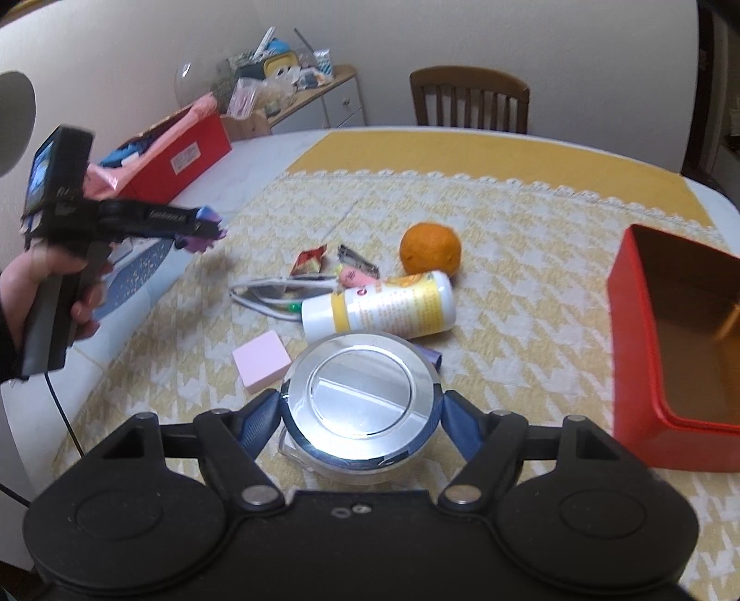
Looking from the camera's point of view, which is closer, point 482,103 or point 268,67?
point 268,67

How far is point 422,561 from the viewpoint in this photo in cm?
4.1

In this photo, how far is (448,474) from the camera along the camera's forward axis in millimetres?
192

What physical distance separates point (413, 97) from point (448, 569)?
4.315ft

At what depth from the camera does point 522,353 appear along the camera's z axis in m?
0.238

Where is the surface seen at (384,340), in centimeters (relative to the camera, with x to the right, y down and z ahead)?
(0.9, 1.1, 14.3)

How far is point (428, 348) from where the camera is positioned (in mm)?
258

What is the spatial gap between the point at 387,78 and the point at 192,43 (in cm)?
70.3

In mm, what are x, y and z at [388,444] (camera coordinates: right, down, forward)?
(9, 45, 114)

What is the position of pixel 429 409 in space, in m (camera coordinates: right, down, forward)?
(0.025, 0.035, 0.122)

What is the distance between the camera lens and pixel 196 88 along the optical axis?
0.750 metres

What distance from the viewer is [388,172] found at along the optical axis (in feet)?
1.494

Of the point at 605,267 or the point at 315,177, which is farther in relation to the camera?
the point at 315,177

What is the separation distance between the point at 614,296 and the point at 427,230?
174 millimetres

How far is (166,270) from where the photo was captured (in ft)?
1.348

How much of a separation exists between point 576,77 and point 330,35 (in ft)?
2.909

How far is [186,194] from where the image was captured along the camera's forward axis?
23.03 inches

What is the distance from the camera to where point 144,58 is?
1.941ft

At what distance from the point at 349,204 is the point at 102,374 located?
14.25 inches

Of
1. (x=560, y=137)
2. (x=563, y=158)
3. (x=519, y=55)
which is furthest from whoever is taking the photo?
(x=560, y=137)

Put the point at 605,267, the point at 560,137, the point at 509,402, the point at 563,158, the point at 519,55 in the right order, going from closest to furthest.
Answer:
the point at 509,402, the point at 605,267, the point at 563,158, the point at 519,55, the point at 560,137

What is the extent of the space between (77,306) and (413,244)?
0.943 ft
